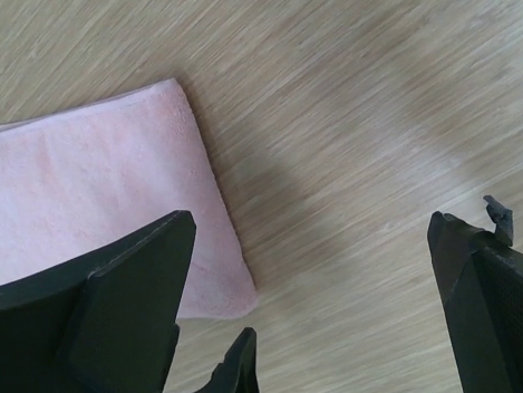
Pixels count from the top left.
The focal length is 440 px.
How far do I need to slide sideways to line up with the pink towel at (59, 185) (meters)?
left by 0.218
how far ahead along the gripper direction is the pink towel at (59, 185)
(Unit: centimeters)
14.3
